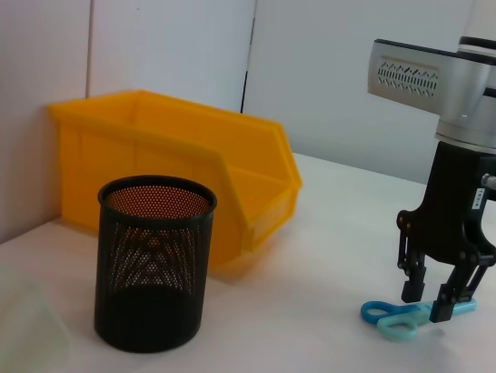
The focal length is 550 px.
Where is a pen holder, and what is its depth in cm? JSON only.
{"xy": [153, 258], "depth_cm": 37.1}
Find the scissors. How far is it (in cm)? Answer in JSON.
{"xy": [400, 315], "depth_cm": 47.1}
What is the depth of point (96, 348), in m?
0.39
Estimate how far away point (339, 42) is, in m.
0.90
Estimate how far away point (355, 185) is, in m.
0.80
